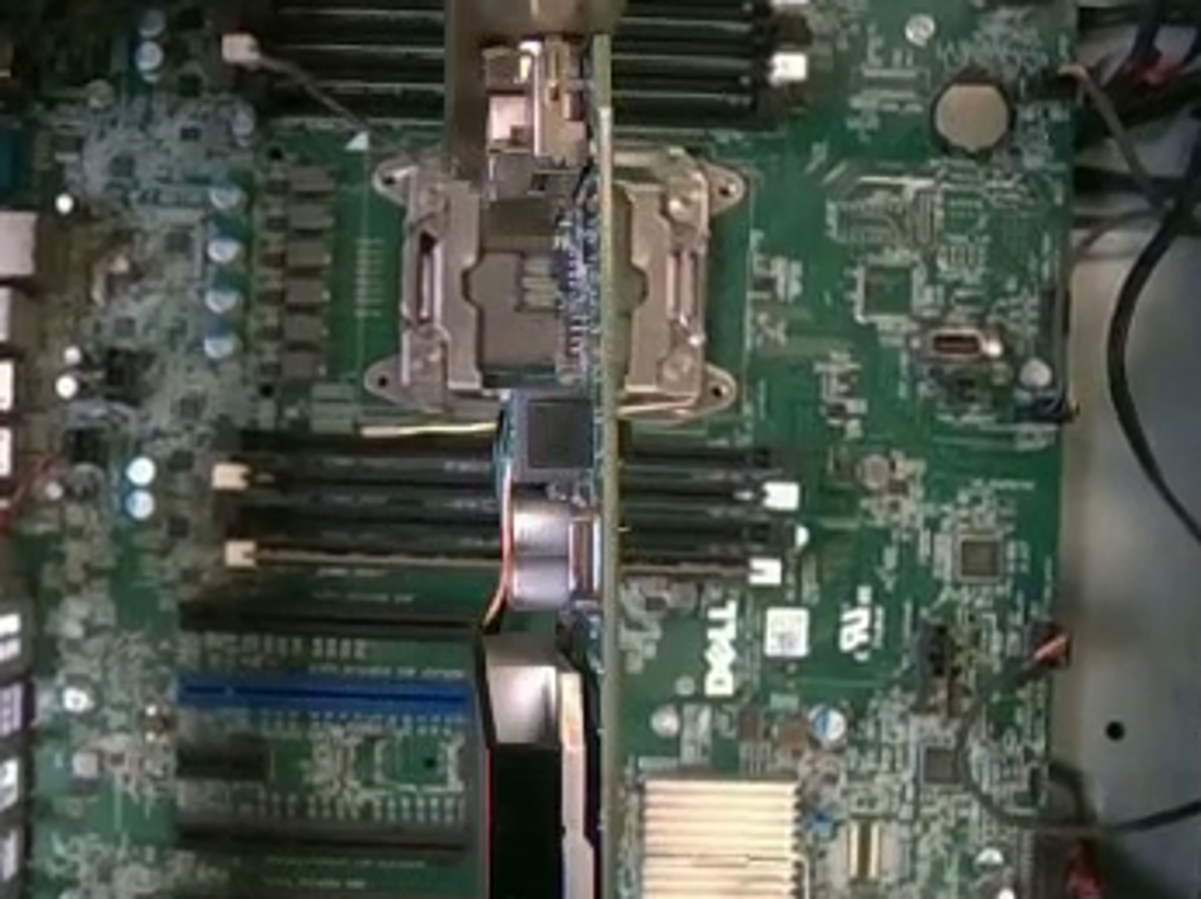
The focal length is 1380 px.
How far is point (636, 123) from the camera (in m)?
0.38
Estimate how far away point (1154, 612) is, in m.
0.39
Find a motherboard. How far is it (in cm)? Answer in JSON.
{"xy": [859, 390], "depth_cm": 37.9}
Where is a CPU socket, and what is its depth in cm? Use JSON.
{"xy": [671, 289], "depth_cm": 37.5}
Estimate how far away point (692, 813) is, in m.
0.38
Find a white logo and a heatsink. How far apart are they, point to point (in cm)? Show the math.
White logo: pixel (727, 647), depth: about 38.1 cm
Heatsink: pixel (723, 859), depth: about 37.5 cm
Difference in the image plane: about 5.8 cm
Depth difference = 38.1 - 37.5 = 0.6 cm
Total distance = sqrt(difference in the image plane^2 + depth difference^2) = sqrt(5.8^2 + 0.6^2) = 5.8 cm
